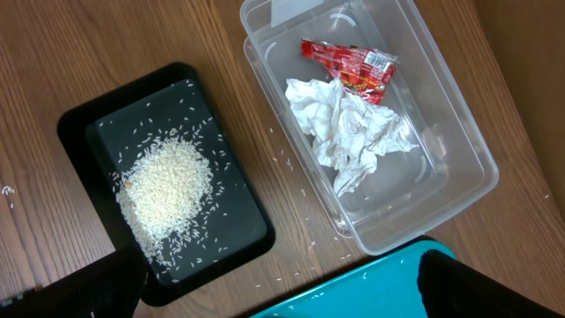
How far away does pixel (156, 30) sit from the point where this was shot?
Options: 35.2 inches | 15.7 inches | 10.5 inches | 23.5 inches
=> 15.7 inches
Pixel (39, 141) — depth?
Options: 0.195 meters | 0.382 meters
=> 0.382 meters
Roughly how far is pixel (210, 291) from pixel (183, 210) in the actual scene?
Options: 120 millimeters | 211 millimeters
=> 120 millimeters
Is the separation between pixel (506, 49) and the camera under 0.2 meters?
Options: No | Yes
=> No
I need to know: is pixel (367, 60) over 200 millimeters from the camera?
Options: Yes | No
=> Yes
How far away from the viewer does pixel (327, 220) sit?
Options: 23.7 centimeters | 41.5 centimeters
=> 41.5 centimeters
